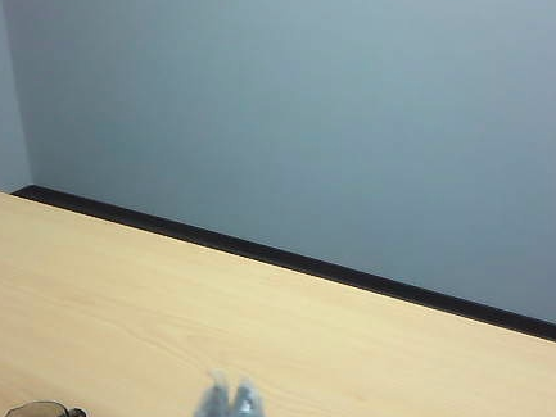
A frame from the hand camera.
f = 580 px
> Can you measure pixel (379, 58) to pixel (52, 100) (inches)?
roughly 53.8 in
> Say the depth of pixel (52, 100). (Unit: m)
roughly 2.303 m
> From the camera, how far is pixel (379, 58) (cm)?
roughly 160.6 cm
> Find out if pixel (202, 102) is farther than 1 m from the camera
yep
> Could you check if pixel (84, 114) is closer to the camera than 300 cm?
yep
